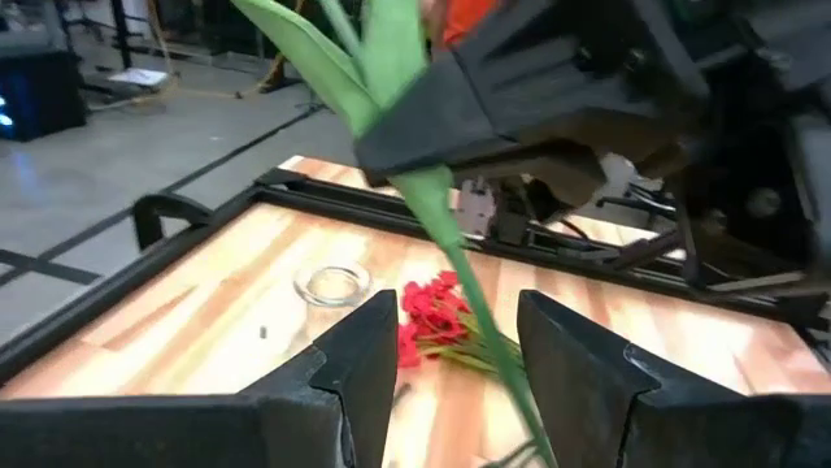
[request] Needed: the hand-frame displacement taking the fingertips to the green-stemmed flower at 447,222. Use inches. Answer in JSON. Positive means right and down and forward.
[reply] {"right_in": -0.1, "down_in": -0.8, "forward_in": 0.5}
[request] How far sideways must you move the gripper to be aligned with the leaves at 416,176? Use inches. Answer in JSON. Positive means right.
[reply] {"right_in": -0.4}
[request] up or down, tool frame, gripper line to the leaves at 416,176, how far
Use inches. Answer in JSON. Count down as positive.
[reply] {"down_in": -1.3}
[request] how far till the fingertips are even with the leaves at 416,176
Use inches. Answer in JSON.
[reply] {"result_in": 0.6}
